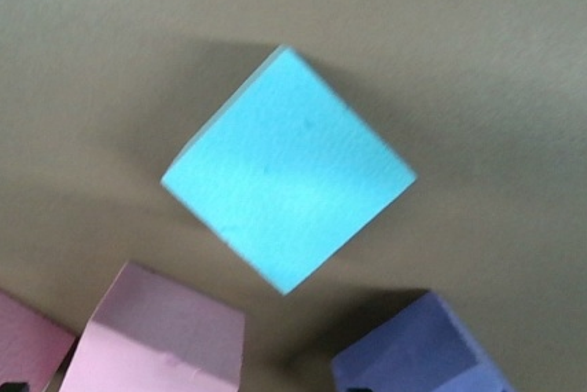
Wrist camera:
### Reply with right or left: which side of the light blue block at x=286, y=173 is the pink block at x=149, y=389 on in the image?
left

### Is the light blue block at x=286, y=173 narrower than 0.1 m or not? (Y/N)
Y

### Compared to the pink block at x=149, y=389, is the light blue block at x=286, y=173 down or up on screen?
up

